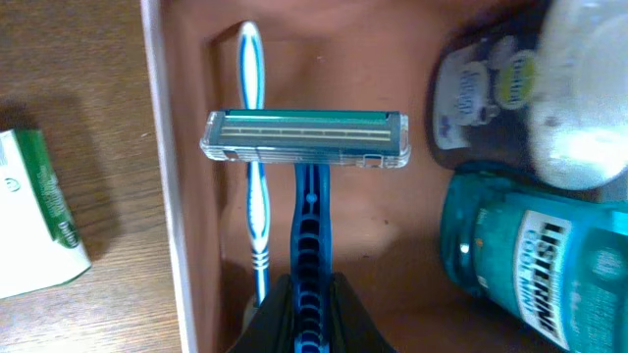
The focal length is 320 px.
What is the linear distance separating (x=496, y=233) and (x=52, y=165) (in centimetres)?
25.8

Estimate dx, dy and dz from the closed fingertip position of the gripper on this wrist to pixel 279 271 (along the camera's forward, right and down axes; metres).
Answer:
(0.120, -0.023, 0.030)

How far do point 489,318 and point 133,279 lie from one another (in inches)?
9.35

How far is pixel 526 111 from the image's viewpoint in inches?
4.99

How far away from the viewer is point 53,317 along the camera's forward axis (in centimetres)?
20.0

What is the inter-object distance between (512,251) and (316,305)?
0.399 ft

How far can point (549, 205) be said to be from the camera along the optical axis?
0.474 ft

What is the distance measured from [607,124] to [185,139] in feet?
0.52

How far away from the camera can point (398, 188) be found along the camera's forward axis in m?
0.22

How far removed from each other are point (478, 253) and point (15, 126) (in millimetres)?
280

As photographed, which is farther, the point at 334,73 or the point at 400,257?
the point at 400,257

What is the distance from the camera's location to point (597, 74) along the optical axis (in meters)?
0.10

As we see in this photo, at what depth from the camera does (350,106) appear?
0.682ft

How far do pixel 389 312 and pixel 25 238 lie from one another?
22.4 cm

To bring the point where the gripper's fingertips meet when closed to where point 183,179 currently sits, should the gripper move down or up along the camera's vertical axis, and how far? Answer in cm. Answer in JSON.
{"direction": "up", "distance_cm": 3.3}

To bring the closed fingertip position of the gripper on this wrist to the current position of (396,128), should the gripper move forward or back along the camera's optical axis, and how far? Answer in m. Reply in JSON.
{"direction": "back", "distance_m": 0.024}

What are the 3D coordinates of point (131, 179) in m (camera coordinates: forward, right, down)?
(0.197, -0.114, 0.002)

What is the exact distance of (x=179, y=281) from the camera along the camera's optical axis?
116 millimetres

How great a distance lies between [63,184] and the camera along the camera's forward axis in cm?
19.2

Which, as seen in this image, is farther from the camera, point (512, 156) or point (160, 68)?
point (512, 156)

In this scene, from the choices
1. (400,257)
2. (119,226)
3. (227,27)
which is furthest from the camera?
(400,257)

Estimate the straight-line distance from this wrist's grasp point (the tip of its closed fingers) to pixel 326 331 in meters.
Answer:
0.01

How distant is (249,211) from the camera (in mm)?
177

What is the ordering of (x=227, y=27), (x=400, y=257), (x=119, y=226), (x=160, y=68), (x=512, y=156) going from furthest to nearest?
(x=400, y=257), (x=119, y=226), (x=227, y=27), (x=512, y=156), (x=160, y=68)

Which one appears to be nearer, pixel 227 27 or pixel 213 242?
pixel 227 27

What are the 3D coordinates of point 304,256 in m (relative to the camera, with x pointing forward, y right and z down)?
(0.087, -0.003, 0.022)

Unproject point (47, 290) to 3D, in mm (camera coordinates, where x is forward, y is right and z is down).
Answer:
(198, -168, 71)
